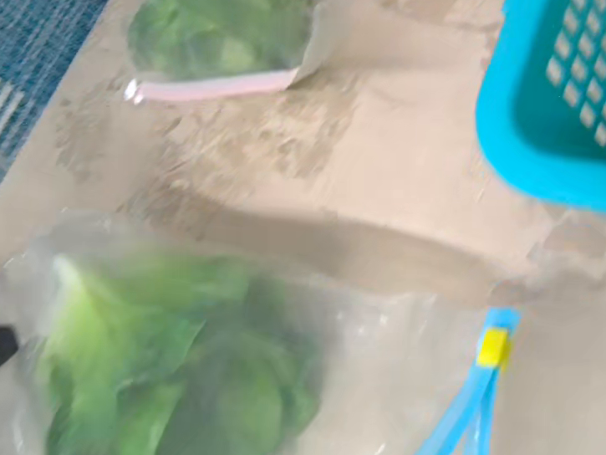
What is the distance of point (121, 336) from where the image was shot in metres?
0.281

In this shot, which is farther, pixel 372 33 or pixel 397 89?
pixel 372 33

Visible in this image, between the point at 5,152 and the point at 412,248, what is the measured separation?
1.965 ft

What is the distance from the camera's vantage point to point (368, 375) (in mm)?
298

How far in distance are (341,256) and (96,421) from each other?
5.69 inches

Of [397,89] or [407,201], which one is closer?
[407,201]

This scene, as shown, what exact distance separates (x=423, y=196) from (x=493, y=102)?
5.56 inches

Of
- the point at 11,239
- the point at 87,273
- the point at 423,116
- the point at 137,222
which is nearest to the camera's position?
the point at 87,273

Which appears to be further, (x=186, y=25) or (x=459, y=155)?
(x=186, y=25)

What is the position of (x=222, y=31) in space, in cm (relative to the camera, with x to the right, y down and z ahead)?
(-4.5, -11.3, 36.2)

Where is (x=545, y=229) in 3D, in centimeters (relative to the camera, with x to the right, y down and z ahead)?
(12.1, 0.1, 26.3)

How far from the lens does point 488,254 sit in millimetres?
279

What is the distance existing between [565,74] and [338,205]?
186 millimetres

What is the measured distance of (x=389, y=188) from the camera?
0.337 meters

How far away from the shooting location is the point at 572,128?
0.198m

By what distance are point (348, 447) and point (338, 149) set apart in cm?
17.6

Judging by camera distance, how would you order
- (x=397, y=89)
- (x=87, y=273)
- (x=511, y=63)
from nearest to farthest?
(x=511, y=63) < (x=87, y=273) < (x=397, y=89)

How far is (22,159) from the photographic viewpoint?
0.665 m

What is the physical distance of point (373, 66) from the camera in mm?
389

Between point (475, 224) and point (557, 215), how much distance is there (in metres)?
0.045

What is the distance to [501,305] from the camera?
263mm

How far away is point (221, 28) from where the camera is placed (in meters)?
0.364

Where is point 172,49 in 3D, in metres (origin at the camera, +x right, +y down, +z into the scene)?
(-0.081, -0.110, 0.396)
